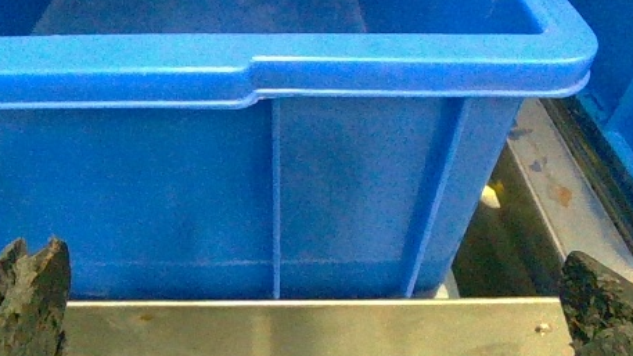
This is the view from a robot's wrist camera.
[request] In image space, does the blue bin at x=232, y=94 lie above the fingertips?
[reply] Yes
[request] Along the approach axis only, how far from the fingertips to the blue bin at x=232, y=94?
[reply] ~3.1 in
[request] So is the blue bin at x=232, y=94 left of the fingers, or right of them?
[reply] Left
